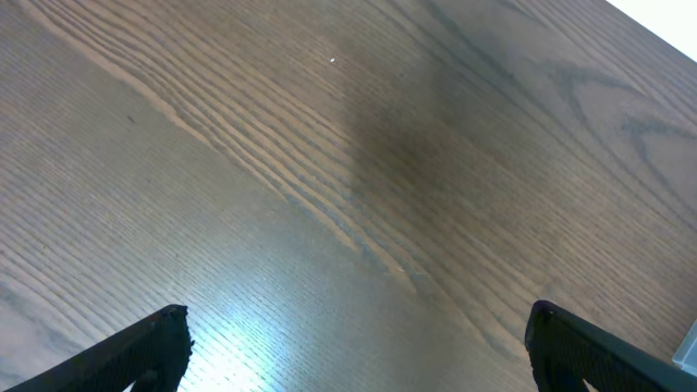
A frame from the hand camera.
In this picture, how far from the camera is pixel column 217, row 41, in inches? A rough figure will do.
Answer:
13
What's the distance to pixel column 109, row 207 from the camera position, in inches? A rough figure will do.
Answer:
12
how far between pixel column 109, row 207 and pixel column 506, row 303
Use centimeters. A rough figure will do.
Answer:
35
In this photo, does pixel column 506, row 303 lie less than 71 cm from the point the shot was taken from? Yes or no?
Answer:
yes
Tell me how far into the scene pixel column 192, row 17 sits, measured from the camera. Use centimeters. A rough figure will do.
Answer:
32
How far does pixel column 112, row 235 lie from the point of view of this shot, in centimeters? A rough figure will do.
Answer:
29
